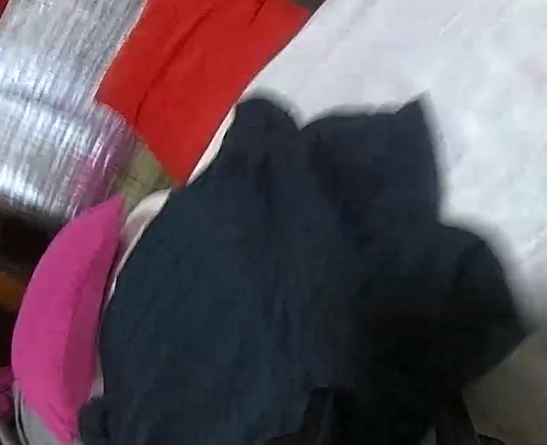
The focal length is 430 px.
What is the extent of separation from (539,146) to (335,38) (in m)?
0.362

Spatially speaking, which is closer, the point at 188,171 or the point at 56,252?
the point at 56,252

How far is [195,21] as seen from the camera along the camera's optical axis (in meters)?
0.770

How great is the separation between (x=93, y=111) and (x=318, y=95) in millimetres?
750

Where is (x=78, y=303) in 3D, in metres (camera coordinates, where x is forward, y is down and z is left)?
(0.627, 0.113, 0.316)

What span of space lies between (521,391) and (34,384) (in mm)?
728

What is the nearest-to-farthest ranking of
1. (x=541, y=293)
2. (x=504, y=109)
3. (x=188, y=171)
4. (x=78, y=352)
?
1. (x=541, y=293)
2. (x=504, y=109)
3. (x=78, y=352)
4. (x=188, y=171)

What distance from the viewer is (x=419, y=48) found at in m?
0.324

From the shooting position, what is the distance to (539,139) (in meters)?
0.187

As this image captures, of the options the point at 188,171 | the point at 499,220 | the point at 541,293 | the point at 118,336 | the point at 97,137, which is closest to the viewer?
the point at 541,293

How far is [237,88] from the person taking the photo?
730mm

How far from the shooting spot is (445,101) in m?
0.267

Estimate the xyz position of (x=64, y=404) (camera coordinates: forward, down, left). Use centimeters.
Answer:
(59.8, 26.9, 35.7)

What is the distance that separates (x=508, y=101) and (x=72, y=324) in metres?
0.647

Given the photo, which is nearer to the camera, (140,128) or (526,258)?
(526,258)

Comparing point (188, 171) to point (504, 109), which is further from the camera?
point (188, 171)

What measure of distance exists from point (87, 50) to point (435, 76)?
0.879 meters

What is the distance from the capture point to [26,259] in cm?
105.5

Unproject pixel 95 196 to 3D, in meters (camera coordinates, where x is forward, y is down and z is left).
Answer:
(1.118, -0.083, 0.495)

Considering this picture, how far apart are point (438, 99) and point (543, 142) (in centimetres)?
10.2

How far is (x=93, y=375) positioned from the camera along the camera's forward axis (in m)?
0.690

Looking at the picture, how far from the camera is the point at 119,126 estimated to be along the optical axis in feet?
3.365

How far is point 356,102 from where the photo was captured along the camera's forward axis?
367 millimetres
